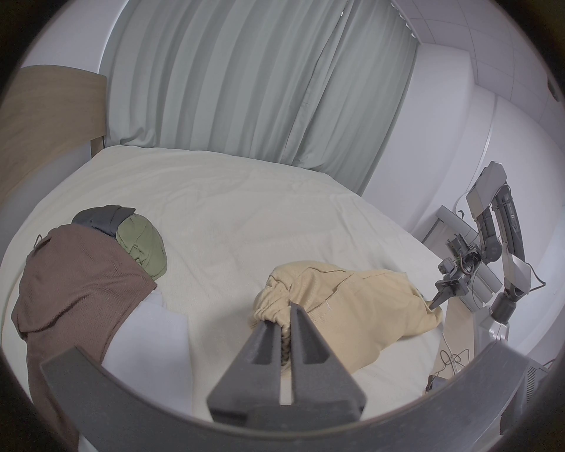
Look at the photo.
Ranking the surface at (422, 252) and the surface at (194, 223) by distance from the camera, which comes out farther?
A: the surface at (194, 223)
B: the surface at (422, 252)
B
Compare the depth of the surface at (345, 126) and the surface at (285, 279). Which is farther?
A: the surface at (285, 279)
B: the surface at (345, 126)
B
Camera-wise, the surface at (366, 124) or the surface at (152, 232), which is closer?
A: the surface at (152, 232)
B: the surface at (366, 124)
A
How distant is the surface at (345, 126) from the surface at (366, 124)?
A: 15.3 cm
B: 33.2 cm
B
